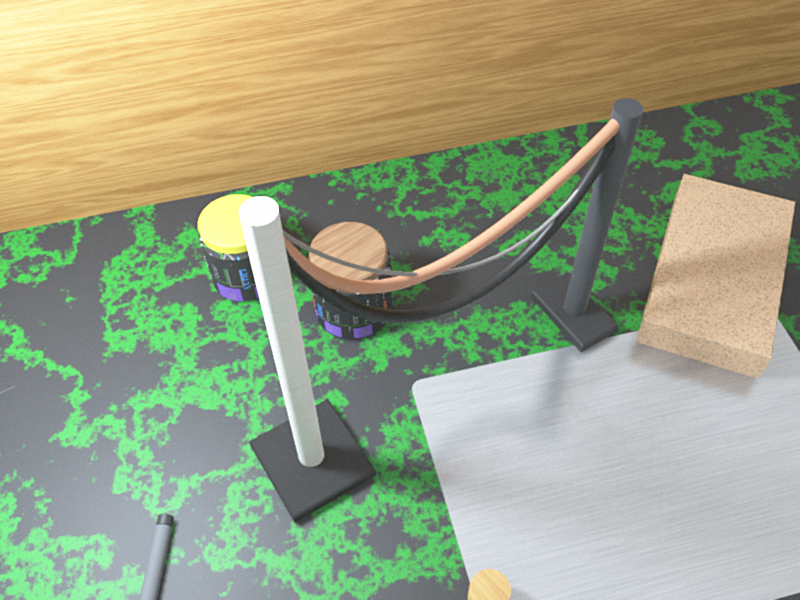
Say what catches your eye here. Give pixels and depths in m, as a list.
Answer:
- box [719,276]: 0.935 m

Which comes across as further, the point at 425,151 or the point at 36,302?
the point at 425,151

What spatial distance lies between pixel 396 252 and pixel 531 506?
353mm

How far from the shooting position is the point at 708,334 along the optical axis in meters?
0.888

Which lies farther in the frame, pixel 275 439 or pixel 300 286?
pixel 300 286

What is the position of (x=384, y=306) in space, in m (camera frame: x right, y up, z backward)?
(-0.017, -0.007, -0.916)

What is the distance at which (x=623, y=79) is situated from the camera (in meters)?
1.105

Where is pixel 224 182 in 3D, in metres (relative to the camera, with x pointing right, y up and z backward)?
(-0.225, 0.151, -1.070)

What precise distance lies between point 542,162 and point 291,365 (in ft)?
1.840

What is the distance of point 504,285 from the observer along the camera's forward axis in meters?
0.984

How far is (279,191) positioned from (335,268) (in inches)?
10.15

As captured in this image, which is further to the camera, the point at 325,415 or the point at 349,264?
the point at 325,415

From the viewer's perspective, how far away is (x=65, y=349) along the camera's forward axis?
93.7 centimetres

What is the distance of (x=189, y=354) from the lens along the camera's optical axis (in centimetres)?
93.1

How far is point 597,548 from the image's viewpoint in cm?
79.4

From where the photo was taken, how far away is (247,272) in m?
0.927

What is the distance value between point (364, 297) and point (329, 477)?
0.618ft

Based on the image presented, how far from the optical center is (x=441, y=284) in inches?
38.83
